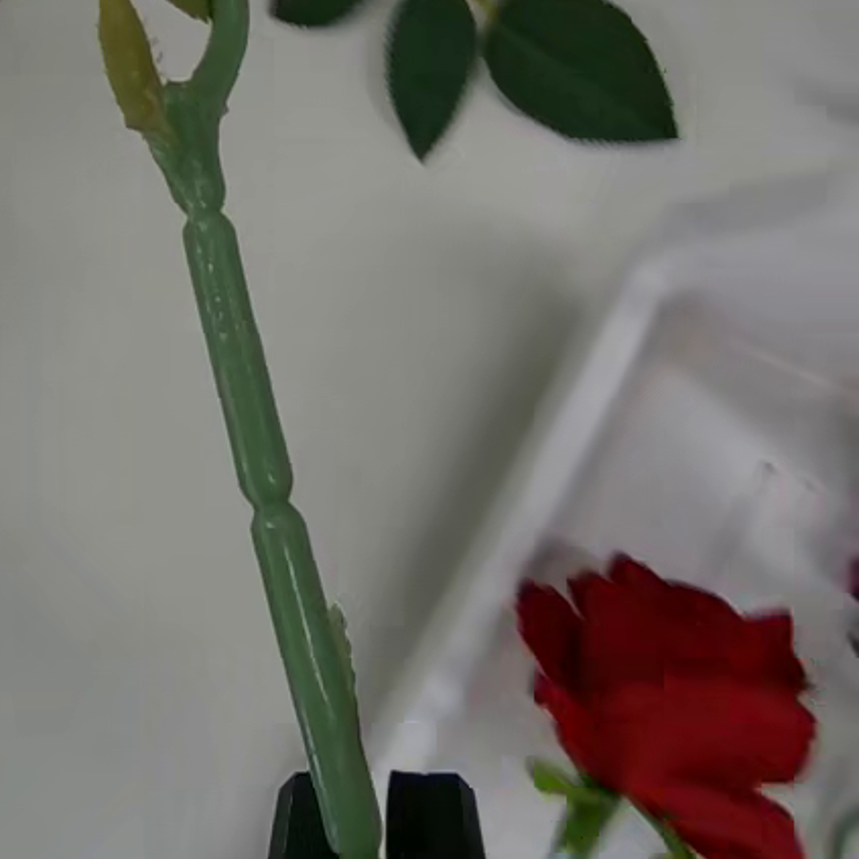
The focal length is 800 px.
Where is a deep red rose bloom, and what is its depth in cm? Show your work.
Pixel: (685, 707)
Opposite edges: (637, 804), (709, 594)
Size in the image = sqrt((709 - 637)**2 + (804 - 594)**2) = 222 px
Physical size ~ 6.4 cm
Distance = focal length * physical size / size in the image = 800 * 6.4 / 222 = 23.1 cm
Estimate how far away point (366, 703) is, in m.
0.290
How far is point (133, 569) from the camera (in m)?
0.306
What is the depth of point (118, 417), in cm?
30.8
